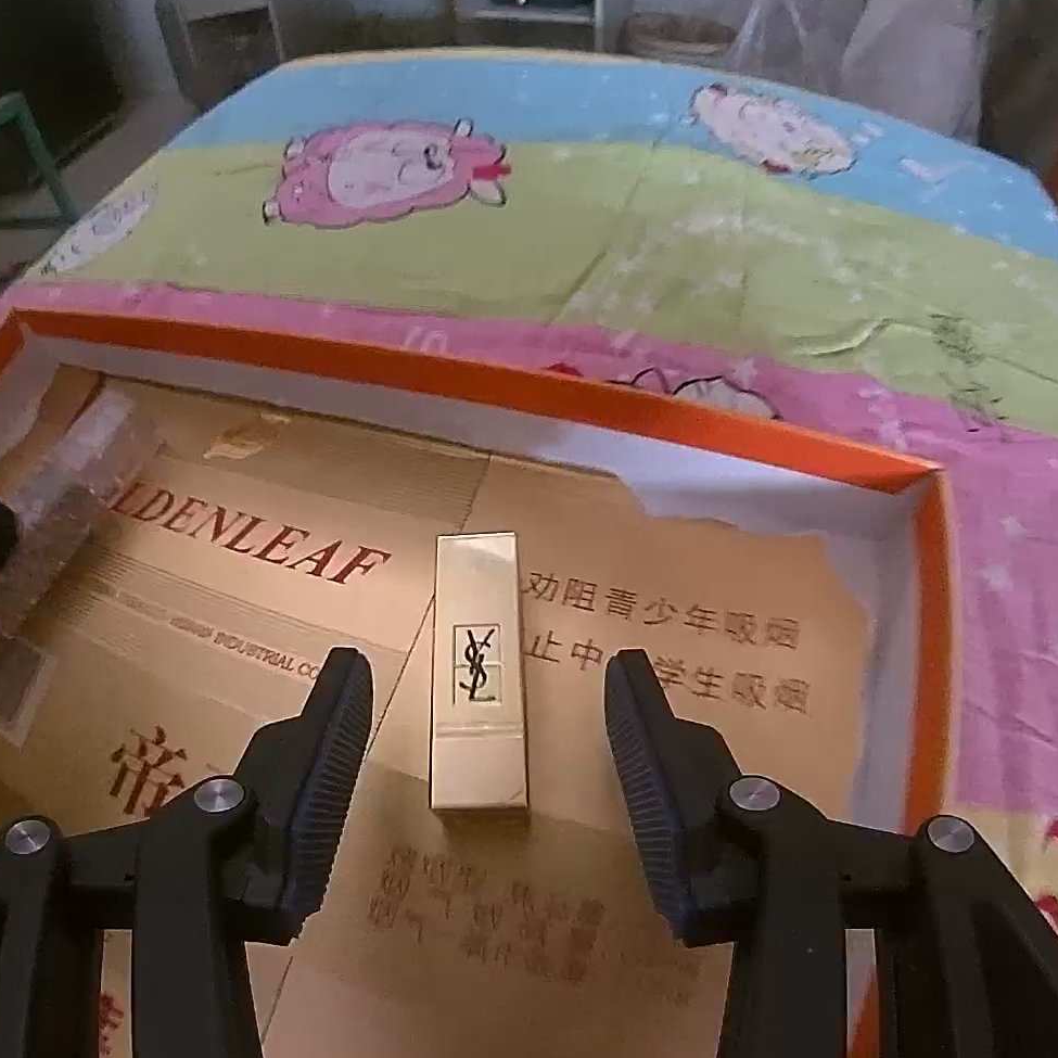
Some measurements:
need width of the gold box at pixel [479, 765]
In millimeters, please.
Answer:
17 mm, roughly.
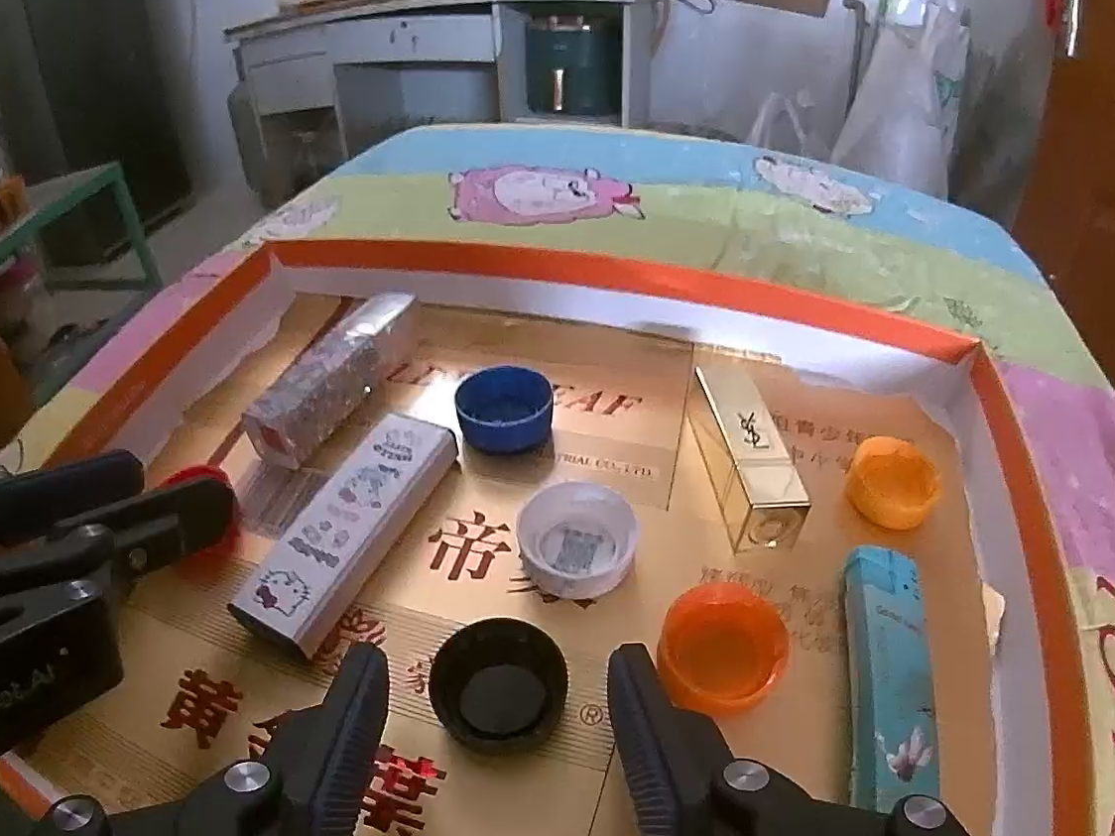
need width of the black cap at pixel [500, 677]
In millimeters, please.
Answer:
30 mm, roughly.
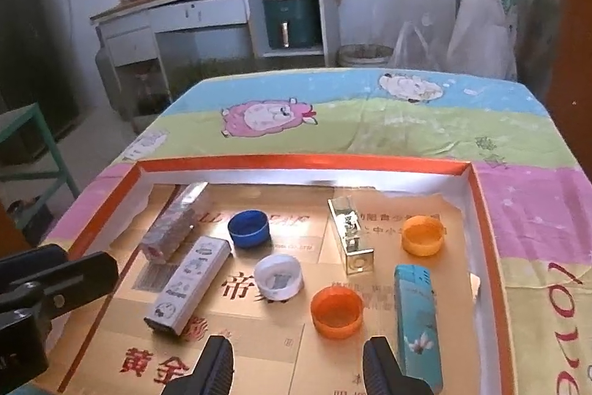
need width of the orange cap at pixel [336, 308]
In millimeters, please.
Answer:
30 mm, roughly.
